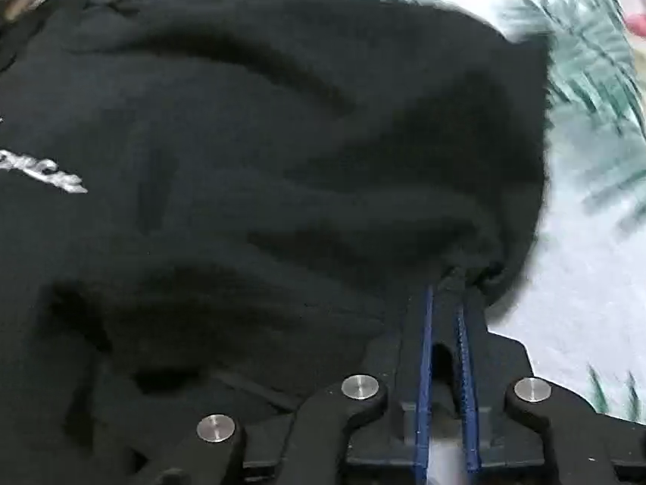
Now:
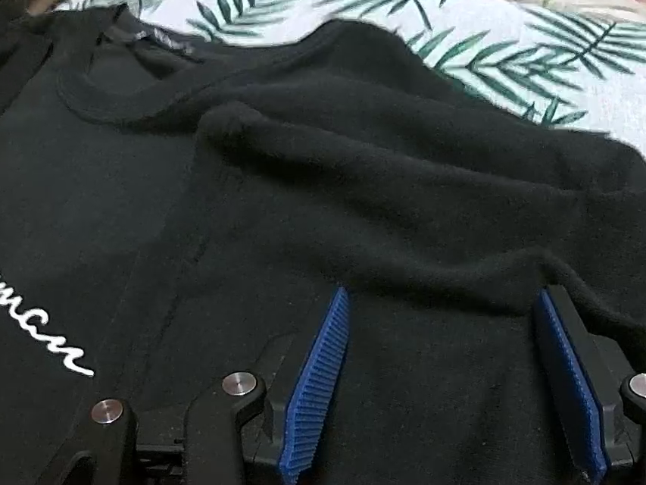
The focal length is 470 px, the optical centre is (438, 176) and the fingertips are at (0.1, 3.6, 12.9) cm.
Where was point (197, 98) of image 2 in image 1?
[164, 19]
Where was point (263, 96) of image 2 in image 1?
[210, 11]
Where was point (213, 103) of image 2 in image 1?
[175, 19]
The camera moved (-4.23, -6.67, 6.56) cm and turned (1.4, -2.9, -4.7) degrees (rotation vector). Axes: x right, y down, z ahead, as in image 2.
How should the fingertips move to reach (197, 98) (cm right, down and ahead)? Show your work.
In image 1: (164, 19)
Lens distortion: too large to triangulate
Estimated depth ≈ 17.2 cm
Right of the camera ≈ -9.9 cm
Down from the camera ≈ -3.2 cm
From the fingertips = (right, down, depth) − fingertips = (-9.9, -3.2, 17.2) − (0.1, 3.6, 12.9) = (-10.0, -6.8, 4.3) cm
Would the fingertips close on that exact spot? no
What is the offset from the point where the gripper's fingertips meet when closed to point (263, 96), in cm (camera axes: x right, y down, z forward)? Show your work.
In image 1: (210, 11)
Lens distortion: too large to triangulate
Estimated depth ≈ 16.1 cm
Right of the camera ≈ -6.4 cm
Down from the camera ≈ -2.9 cm
From the fingertips = (right, down, depth) − fingertips = (-6.4, -2.9, 16.1) − (0.1, 3.6, 12.9) = (-6.5, -6.5, 3.2) cm
Would the fingertips close on that exact spot? no
